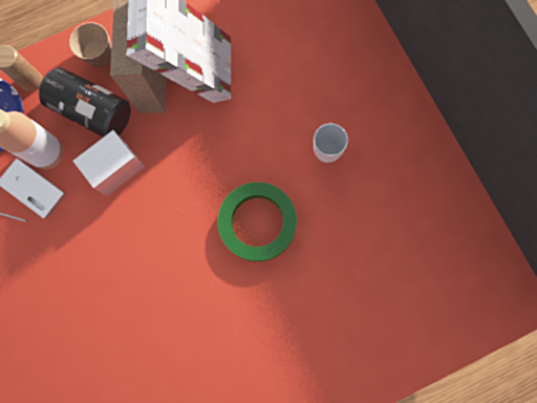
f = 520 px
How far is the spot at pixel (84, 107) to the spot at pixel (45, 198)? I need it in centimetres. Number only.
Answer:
15
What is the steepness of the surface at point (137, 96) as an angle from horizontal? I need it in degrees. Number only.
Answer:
90
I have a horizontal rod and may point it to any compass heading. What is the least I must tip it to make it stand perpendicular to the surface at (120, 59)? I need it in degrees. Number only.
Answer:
90
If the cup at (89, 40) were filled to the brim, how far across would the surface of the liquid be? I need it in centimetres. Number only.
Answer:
6
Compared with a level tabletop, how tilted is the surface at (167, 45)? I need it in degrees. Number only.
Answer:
62
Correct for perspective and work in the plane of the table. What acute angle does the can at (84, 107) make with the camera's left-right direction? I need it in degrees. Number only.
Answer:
28
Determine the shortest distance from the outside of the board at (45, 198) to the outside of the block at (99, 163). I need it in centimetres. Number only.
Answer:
5
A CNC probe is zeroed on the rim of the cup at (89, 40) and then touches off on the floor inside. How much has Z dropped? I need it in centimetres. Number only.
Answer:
4
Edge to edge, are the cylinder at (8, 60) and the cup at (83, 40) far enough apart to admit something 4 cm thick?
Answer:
Yes.
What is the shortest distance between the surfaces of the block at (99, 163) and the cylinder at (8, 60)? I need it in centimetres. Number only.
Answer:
16
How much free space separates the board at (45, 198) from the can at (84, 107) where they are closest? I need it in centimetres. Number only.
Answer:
9
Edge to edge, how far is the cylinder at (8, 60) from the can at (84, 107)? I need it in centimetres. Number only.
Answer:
4
